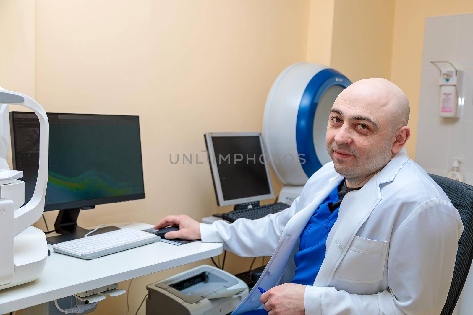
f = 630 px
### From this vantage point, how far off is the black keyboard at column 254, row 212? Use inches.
The distance between the lens and the black keyboard at column 254, row 212 is 115.6 in.

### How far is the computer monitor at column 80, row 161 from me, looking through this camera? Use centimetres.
The camera sees the computer monitor at column 80, row 161 at a depth of 242.3 cm.

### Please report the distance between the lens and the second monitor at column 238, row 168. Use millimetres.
The second monitor at column 238, row 168 sits 3054 mm from the camera.

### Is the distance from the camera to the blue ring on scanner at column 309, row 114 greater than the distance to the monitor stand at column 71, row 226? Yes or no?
yes

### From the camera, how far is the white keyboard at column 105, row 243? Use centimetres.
The white keyboard at column 105, row 243 appears at a camera distance of 228.3 cm.

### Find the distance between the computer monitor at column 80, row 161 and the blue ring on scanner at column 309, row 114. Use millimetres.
As the crow flies, the computer monitor at column 80, row 161 to the blue ring on scanner at column 309, row 114 is 1182 mm.

